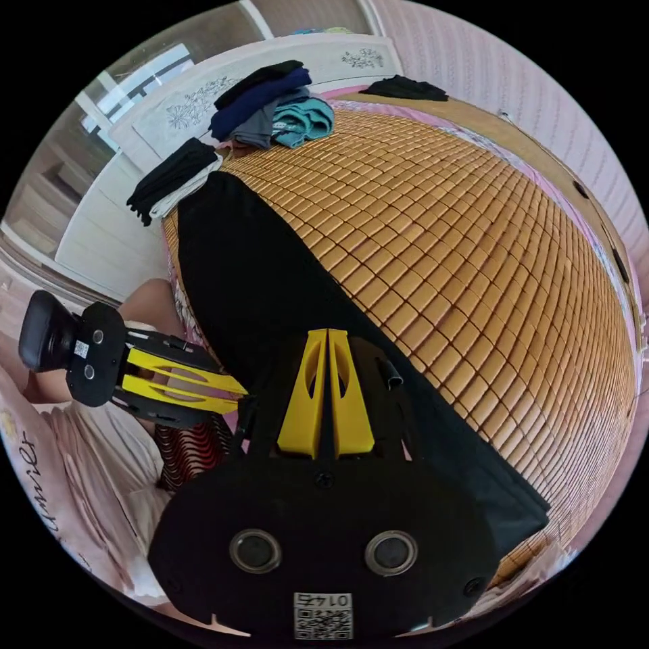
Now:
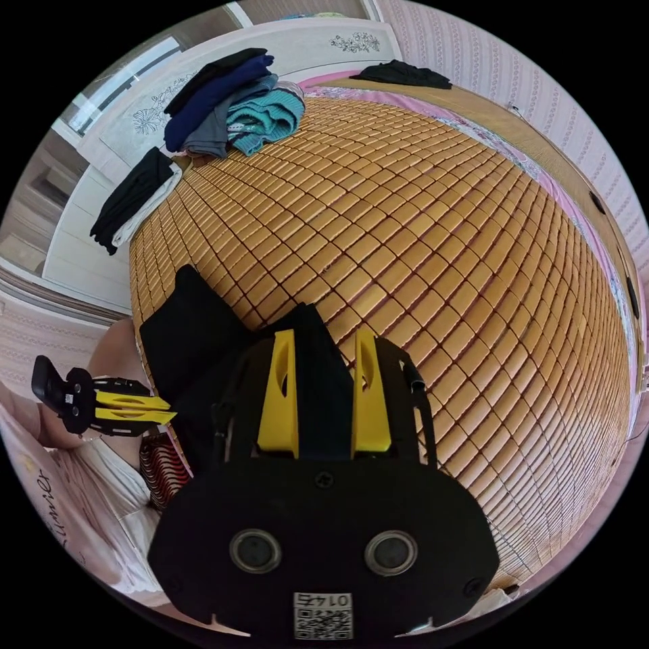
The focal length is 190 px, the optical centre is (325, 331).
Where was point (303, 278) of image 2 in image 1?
[364, 218]
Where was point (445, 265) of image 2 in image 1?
[459, 215]
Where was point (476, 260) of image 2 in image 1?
[478, 214]
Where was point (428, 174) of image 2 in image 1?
[438, 165]
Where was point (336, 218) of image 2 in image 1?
[379, 187]
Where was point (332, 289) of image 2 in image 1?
[386, 225]
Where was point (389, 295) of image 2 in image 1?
[426, 229]
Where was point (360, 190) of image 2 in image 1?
[393, 172]
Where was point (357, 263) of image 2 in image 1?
[400, 211]
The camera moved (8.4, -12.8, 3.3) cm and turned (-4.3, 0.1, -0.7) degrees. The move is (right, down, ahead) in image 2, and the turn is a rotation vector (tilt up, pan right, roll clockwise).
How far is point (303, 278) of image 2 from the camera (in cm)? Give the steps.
Same point in image 1: (364, 218)
Lens distortion: too large to triangulate
Depth ≈ 20.7 cm
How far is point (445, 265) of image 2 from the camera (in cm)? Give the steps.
Same point in image 1: (459, 215)
Lens distortion: too large to triangulate
Depth ≈ 18.1 cm
